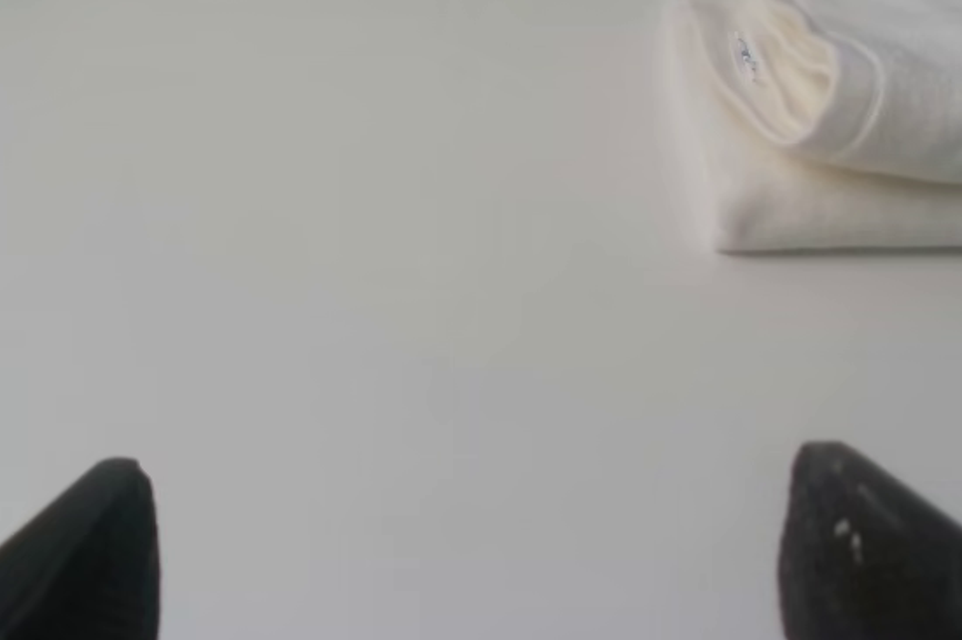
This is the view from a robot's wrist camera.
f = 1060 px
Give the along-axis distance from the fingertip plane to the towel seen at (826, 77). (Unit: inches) About 12.5 inches
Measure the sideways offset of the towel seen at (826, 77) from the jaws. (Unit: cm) 15.8 centimeters right
